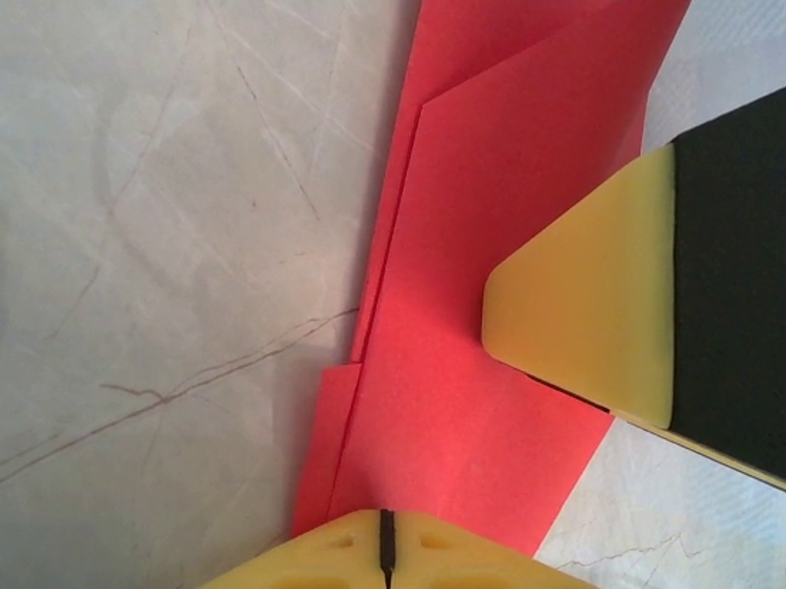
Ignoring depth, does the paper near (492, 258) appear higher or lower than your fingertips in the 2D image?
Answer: higher
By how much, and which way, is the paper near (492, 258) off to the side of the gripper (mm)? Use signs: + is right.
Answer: +20
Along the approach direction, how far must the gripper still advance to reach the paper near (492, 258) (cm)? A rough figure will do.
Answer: 3
